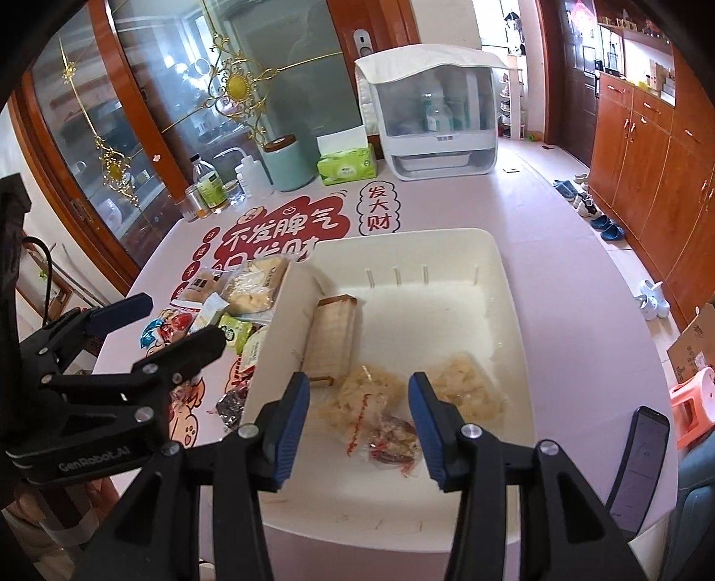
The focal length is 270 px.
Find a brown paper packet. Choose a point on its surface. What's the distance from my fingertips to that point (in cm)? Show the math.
Where the fingertips would meet: pixel (360, 383), depth ≈ 12.9 cm
Brown paper packet: pixel (332, 339), depth ≈ 32.7 cm
Ahead = object depth − fingertip depth = 32.7 − 12.9 = 19.8 cm
Right of the fingertips ≈ -3.2 cm
Down from the fingertips ≈ 0.2 cm
Total distance = √(ahead² + right² + down²) = √(19.8² + (-3.2)² + 0.2²) = 20.1 cm
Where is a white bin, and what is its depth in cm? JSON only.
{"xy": [402, 236], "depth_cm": 31.1}
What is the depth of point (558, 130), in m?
1.888
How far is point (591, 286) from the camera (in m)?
0.295
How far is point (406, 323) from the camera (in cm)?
33.6
